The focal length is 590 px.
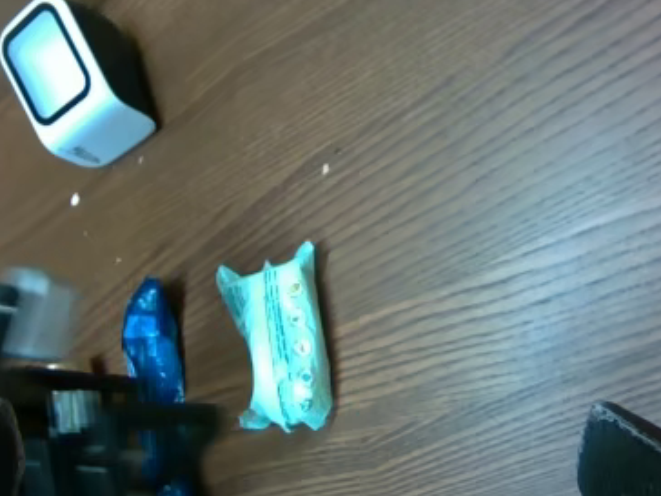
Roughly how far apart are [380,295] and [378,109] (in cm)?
12.5

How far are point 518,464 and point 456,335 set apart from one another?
78 mm

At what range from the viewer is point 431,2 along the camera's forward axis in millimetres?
387

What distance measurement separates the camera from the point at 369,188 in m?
0.400

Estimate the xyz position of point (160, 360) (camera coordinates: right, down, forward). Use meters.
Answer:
(-0.131, 0.086, 0.451)

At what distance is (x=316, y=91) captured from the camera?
0.425m

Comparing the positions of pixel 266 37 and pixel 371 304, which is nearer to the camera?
pixel 371 304

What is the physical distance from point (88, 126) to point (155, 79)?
7.7 cm

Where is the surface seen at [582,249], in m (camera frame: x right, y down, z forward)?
(0.139, 0.001, 0.336)

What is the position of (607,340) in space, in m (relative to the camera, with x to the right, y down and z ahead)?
(0.149, 0.049, 0.328)

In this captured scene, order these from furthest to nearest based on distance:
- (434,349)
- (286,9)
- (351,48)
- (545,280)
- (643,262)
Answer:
1. (286,9)
2. (351,48)
3. (434,349)
4. (545,280)
5. (643,262)

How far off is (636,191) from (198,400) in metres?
0.332

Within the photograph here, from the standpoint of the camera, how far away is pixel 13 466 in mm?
93

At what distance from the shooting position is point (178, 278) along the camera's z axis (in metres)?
0.476

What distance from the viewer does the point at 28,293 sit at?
0.914ft

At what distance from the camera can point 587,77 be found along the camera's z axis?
33.9cm

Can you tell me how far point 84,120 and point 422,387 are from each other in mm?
330

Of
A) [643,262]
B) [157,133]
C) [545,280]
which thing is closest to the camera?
[643,262]

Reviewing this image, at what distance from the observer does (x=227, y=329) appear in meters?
0.450

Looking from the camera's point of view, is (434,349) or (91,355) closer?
(434,349)

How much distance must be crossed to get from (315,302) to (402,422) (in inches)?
3.66

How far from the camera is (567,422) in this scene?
33.5 cm
